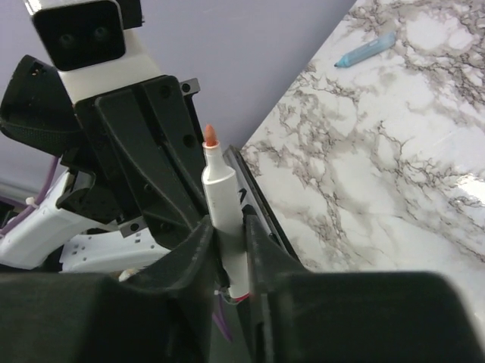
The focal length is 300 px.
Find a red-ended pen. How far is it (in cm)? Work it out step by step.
Position in the image: (220, 181)
Endpoints: (210, 214), (241, 208)
Apparent size = sqrt((241 - 210)^2 + (214 - 208)^2) = 32 px
Real size ≈ 1.3 cm
Distance from the camera = focal length * real size / apparent size = 300 * 1.3 / 32 = 12.2 cm
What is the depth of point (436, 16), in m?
0.41
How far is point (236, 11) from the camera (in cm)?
53.4
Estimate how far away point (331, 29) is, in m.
0.60
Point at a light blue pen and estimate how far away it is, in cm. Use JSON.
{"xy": [384, 41], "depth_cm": 44.7}
